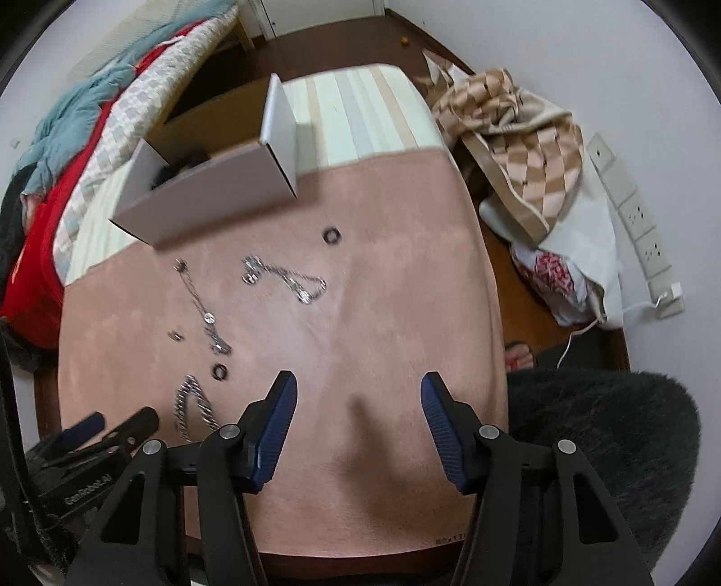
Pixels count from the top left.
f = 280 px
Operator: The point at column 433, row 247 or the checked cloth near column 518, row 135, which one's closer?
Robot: The point at column 433, row 247 is nearer the lens.
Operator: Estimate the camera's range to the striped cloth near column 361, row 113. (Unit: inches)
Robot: Looks like 9.8 in.
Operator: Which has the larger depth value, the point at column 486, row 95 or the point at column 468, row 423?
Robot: That's the point at column 486, row 95.
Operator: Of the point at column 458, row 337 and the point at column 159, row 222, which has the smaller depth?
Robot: Closer: the point at column 458, row 337
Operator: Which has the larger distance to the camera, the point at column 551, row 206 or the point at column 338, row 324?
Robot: Looks like the point at column 551, row 206.
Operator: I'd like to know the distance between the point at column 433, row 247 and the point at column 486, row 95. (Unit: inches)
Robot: Roughly 22.1 in in a straight line.
